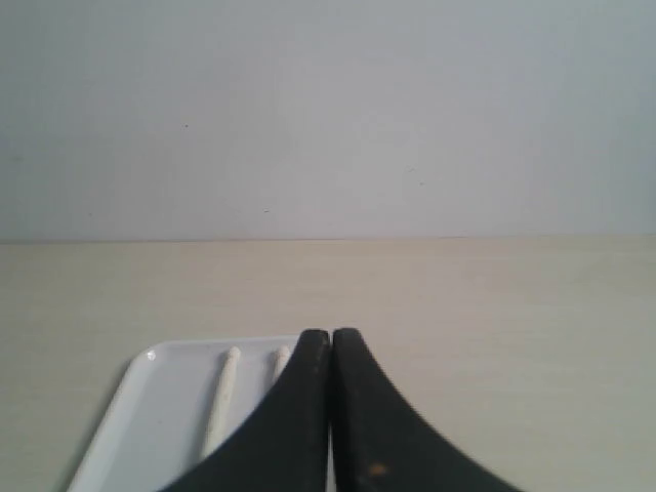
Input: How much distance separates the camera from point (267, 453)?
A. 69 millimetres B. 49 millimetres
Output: A. 69 millimetres
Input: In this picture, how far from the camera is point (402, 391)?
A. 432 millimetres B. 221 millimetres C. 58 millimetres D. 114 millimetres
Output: A. 432 millimetres
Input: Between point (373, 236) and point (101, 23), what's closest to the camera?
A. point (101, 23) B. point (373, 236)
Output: A. point (101, 23)
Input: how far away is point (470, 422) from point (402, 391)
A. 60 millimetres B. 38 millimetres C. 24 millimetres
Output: A. 60 millimetres
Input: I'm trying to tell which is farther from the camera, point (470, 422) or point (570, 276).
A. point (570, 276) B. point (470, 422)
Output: A. point (570, 276)
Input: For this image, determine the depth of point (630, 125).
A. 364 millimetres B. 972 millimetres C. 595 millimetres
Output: C. 595 millimetres
